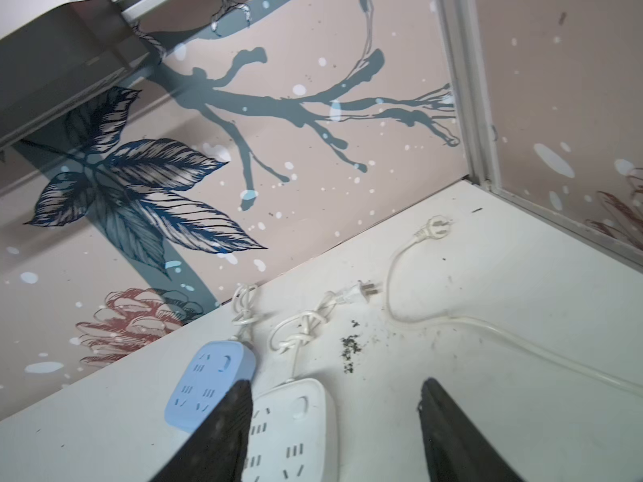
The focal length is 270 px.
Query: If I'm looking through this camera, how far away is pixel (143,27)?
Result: 0.379 metres
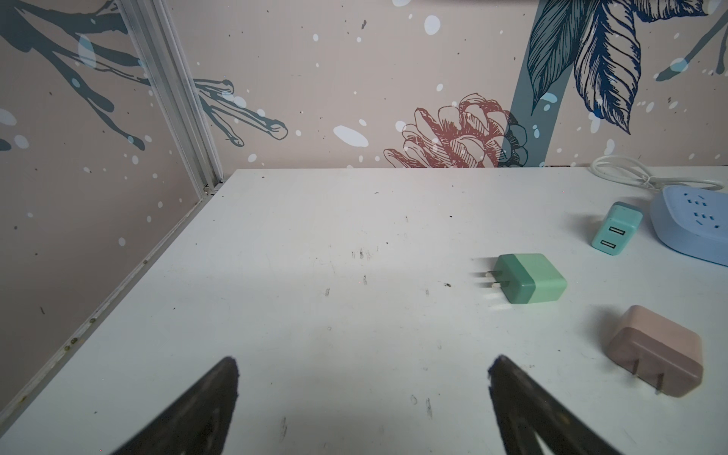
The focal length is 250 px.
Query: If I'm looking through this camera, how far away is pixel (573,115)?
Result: 0.450 metres
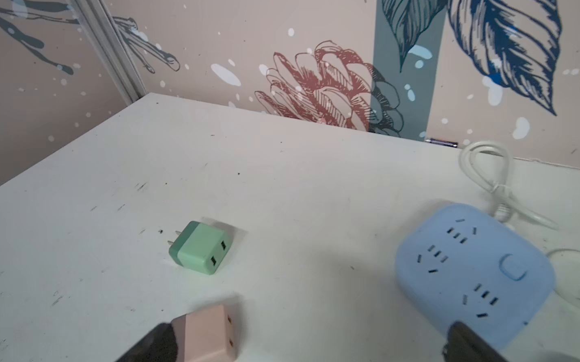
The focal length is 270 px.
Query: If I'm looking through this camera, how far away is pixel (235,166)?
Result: 0.407 metres
